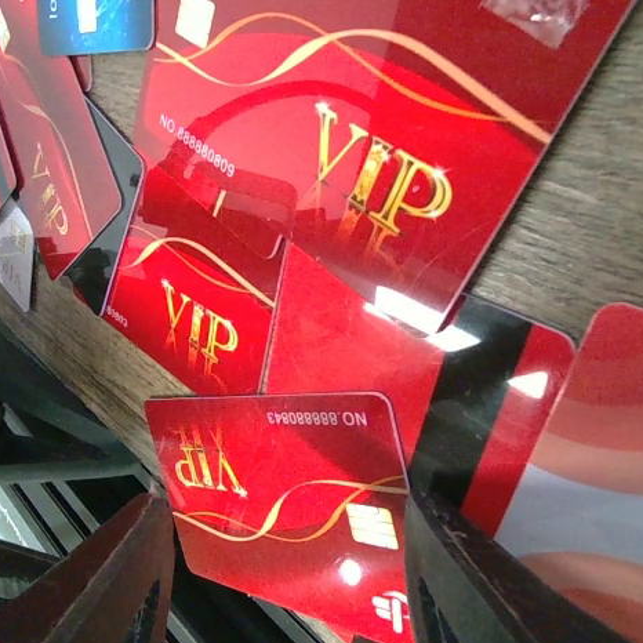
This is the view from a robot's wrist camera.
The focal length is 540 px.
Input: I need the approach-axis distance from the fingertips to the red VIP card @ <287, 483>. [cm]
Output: approximately 2.3 centimeters
